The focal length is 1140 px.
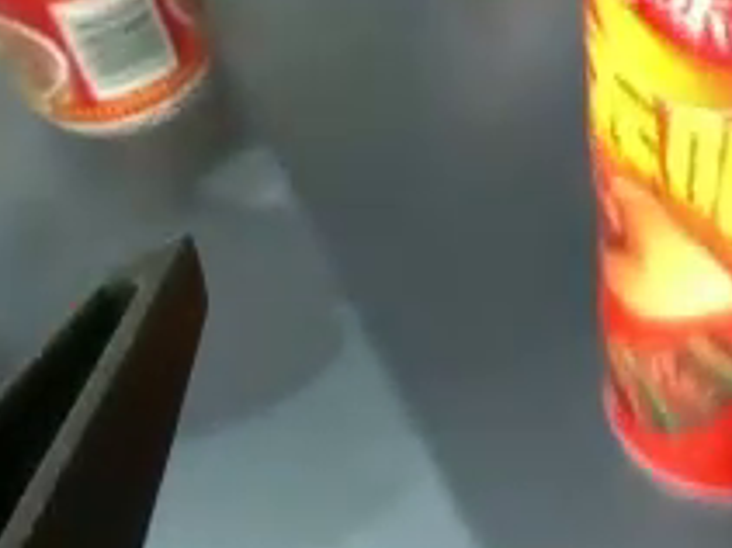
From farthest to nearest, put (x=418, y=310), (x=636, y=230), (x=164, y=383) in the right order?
(x=418, y=310), (x=636, y=230), (x=164, y=383)

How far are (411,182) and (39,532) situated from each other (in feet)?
0.931

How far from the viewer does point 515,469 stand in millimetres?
301

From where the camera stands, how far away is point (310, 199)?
1.215 ft

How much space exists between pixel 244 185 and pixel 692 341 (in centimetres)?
18.7

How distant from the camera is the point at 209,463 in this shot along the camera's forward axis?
321mm

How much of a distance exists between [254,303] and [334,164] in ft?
0.184

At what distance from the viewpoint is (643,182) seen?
0.666ft

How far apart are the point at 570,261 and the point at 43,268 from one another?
164mm

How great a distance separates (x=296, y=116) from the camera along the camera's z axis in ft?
1.287

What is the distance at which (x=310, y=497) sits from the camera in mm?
308

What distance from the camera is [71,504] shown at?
0.310 feet

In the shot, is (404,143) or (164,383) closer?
(164,383)

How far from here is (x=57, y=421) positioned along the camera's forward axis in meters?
0.102

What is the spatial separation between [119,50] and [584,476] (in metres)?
0.193

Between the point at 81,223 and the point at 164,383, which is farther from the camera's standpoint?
the point at 81,223

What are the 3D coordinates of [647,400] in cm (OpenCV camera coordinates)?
(6.8, 3.0, 26.5)

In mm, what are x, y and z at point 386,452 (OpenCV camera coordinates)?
(7, 49, 313)

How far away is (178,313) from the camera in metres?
0.121

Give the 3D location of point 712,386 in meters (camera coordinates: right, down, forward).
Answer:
(0.076, 0.025, 0.240)

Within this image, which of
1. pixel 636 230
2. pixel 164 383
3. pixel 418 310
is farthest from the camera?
pixel 418 310

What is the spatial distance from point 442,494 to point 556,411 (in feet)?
0.129
